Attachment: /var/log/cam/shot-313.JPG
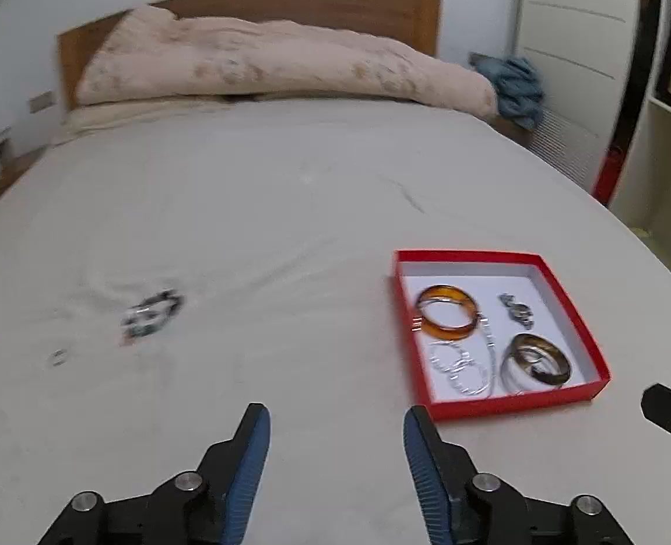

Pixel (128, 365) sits 31.5 cm from the camera.
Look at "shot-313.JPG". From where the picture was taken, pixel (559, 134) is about 140.1 cm away.
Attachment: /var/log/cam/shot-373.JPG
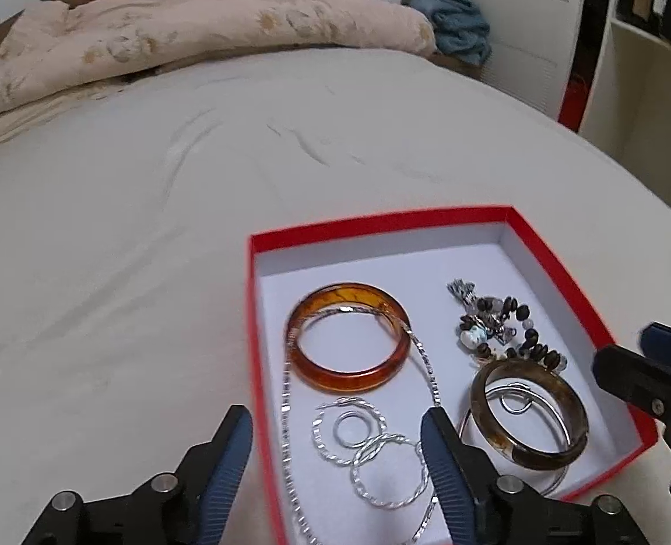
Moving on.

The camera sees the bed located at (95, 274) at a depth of 26.4 cm.
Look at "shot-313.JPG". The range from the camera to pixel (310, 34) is 126.0 cm.
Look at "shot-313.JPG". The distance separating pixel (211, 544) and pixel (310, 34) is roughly 160.4 cm.
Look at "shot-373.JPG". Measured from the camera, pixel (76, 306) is 23.7 cm away.
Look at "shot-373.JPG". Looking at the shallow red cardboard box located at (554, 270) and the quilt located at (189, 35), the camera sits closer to the shallow red cardboard box.
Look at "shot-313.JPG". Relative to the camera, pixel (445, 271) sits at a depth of 43.1 cm.
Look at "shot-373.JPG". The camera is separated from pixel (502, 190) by 35.9 cm.
